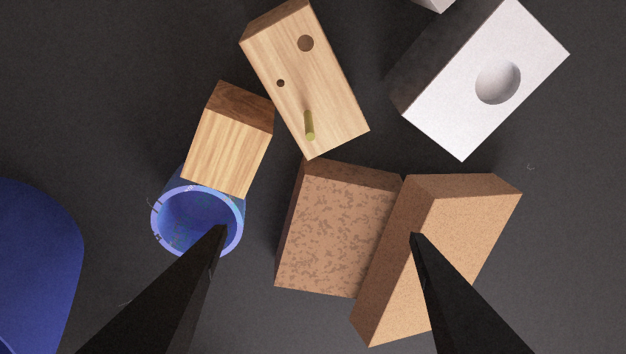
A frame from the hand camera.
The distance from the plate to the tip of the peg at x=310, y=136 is 3.1 cm.
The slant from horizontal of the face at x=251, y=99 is 90 degrees.
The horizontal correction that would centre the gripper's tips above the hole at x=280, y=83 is 5.2 cm.
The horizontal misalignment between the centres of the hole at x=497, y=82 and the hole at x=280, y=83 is 11.3 cm.
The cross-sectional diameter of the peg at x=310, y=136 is 0.4 cm.
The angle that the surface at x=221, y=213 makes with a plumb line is 89 degrees.
